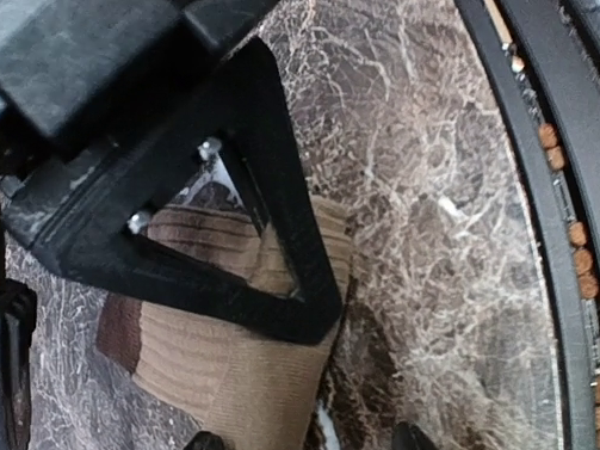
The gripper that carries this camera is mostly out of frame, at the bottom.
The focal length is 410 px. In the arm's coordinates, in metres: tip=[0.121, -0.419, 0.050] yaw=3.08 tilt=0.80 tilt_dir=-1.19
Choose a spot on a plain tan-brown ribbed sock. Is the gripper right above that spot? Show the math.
Plain tan-brown ribbed sock: at (249, 384)
Going straight down, the gripper lands at: (357, 417)
Error right in the picture ≈ -0.021 m
Error up in the picture ≈ 0.014 m
Picture right, in the arm's axes = (cos(yaw), sin(yaw)) = (cos(3.08), sin(3.08)) = (-0.998, 0.062)
Picture up, in the arm's axes = (-sin(yaw), cos(yaw)) = (-0.062, -0.998)
Move = error right × picture right + error up × picture up = -0.021 × (-0.998, 0.062) + 0.014 × (-0.062, -0.998) = (0.020, -0.015) m
Goal = tip + move = (0.121, -0.419) + (0.020, -0.015) = (0.141, -0.434) m
Length of the move = √(0.020² + (-0.015)²) = 0.025 m
Lined up (within 0.02 m)? 0.025 ≥ 0.02, so no
